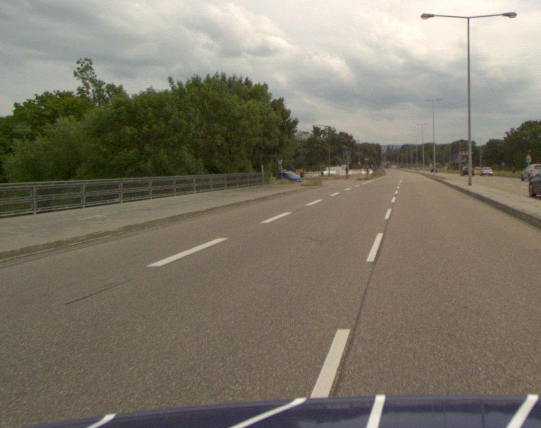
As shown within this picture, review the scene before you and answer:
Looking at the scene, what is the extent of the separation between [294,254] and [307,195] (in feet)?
60.0

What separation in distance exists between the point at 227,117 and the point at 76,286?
25.3 meters

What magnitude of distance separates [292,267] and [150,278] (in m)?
2.28

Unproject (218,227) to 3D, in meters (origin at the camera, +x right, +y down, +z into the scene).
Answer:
(-1.39, 0.37, 14.47)

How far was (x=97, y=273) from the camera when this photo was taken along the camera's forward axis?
29.4ft

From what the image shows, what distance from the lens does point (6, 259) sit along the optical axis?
33.4 feet

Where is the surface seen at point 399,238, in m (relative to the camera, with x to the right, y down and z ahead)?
(2.96, 0.56, 9.98)

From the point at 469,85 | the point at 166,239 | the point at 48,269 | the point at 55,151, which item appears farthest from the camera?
the point at 55,151

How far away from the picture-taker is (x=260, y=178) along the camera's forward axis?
126 ft

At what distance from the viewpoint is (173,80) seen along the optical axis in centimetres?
3455

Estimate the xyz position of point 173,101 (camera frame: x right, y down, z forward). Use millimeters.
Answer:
(-5802, -7280, 30665)

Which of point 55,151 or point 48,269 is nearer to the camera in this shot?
point 48,269

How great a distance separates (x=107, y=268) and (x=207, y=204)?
11869 millimetres

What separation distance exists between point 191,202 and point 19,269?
12.6 meters

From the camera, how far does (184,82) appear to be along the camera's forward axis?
39467 mm

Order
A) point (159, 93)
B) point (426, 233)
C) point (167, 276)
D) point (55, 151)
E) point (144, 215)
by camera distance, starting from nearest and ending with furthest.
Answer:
point (167, 276) → point (426, 233) → point (144, 215) → point (159, 93) → point (55, 151)

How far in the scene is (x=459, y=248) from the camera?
8298 mm

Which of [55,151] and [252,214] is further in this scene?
[55,151]

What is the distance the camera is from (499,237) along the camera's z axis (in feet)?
30.1

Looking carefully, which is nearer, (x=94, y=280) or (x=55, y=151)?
(x=94, y=280)

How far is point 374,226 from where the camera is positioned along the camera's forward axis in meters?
12.2

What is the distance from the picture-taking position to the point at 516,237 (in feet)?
29.4

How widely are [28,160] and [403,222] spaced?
117 feet
